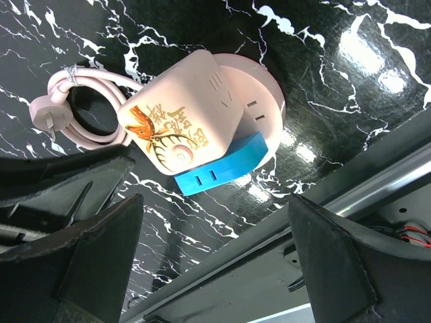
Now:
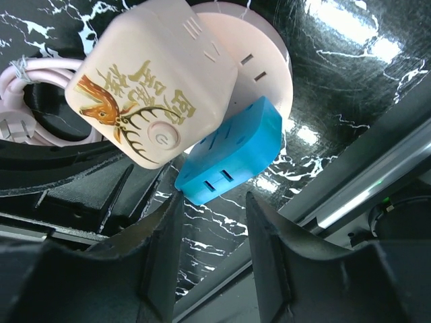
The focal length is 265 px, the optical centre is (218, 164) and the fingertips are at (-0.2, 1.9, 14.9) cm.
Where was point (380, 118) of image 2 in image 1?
[352, 160]
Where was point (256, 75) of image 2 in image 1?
[257, 116]
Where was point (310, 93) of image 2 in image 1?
[299, 131]
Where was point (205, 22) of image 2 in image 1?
[225, 73]
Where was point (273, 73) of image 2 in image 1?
[269, 117]
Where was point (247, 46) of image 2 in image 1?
[253, 95]
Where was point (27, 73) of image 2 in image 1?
[76, 78]
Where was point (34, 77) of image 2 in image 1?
[80, 82]
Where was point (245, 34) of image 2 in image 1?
[253, 87]
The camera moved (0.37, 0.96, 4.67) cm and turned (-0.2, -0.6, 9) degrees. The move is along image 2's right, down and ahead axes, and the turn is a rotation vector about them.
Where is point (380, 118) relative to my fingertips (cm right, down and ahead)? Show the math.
In image 1: (352, 160)
Lens distortion: small
With the camera's turn undone = (352, 160) rotated by (0.2, 0.6, -9) degrees = (353, 138)
Shift in x = 353 − 380 = -27 px
Pixels from centre = 353 − 218 = 135 px
Depth = (focal length × move right − pixels from centre × move ahead) ÷ shift = (265 × 0.37 − 135 × 4.67) ÷ (-27) = (98.05 − 630.45) ÷ (-27) = -532.4 ÷ (-27) = 19.7 cm
Right of the camera ≈ 12.3 cm
Down from the camera ≈ -3.4 cm
Offset = (right, down, depth) − fingertips = (12.3, -3.4, 19.7) − (-0.2, 1.9, 14.9) = (12.5, -5.3, 4.8) cm
Would the fingertips close on that exact spot? no
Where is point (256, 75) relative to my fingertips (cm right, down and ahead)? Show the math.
In image 1: (257, 116)
Lens distortion: small
With the camera's turn undone = (257, 116) rotated by (0.2, 0.6, -9) degrees = (252, 109)
Shift in y = 109 − 75 = 34 px
Pixels from centre = 109 − 164 = -55 px
Depth = (focal length × move down − pixels from centre × move ahead) ÷ shift = (265 × 0.96 − (-55) × 4.67) ÷ 34 = (254.4 − (-256.85)) ÷ 34 = 511.25 ÷ 34 = 15.0 cm
Right of the camera = (x − centre x) × depth ÷ focal length = (256 − 218) × 15.0 ÷ 265 = 2.2 cm
Down from the camera = (y − centre y) × depth ÷ focal length = (75 − 164) × 15.0 ÷ 265 = -5.0 cm
Offset = (right, down, depth) − fingertips = (2.2, -5.0, 15.0) − (-0.2, 1.9, 14.9) = (2.4, -6.9, 0.1) cm
Would the fingertips close on that exact spot? no
